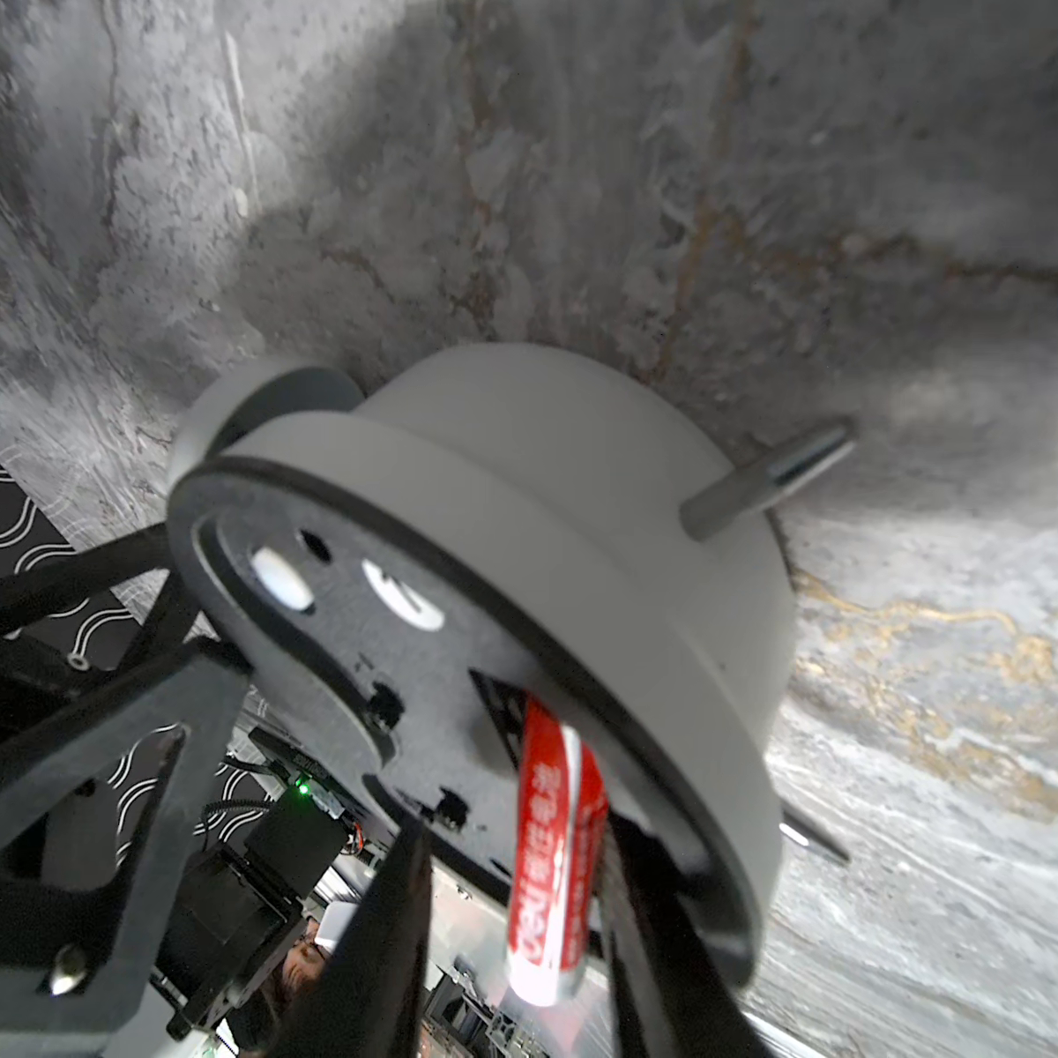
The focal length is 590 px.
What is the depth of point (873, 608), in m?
0.100
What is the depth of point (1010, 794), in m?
0.107
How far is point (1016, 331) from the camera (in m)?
0.068
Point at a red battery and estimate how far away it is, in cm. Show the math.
Position in the image: (554, 851)
Opposite edges: (515, 851), (600, 858)
Span in the image = √((600 − 515)² + (858 − 851)²) = 85 px
Physical span ≈ 1.2 cm
Depth = focal length × physical span ÷ span in the image = 590 × 1.2 ÷ 85 = 8.3 cm
